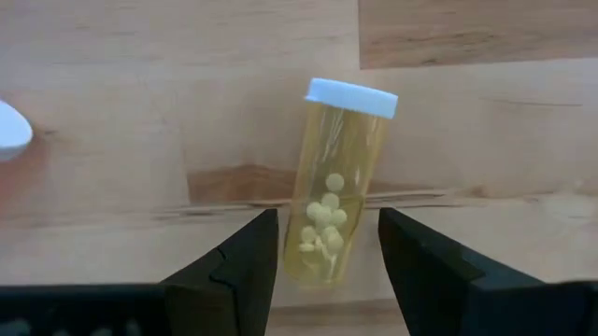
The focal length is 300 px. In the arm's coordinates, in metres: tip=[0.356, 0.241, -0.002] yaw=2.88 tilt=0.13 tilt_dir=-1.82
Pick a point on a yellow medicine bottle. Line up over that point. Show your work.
Yellow medicine bottle: pixel (337, 195)
Going straight down, the gripper lands at: (334, 219)
Offset right in the image ≈ 0.002 m
Offset up in the image ≈ 0.010 m
Image right, in the arm's axes = (cos(yaw), sin(yaw)) = (cos(2.88), sin(2.88)) = (-0.966, 0.259)
Image up, in the arm's axes = (-sin(yaw), cos(yaw)) = (-0.259, -0.966)
Move = offset right * image right + offset up * image up = 0.002 * (-0.966, 0.259) + 0.010 * (-0.259, -0.966) = (-0.005, -0.009) m
New position = tip + move = (0.356, 0.241) + (-0.005, -0.009) = (0.351, 0.232) m
Length of the move = sqrt((-0.005)^2 + (-0.009)^2) = 0.010 m
Already lined up (within 0.02 m)? 0.010 < 0.02, so yes
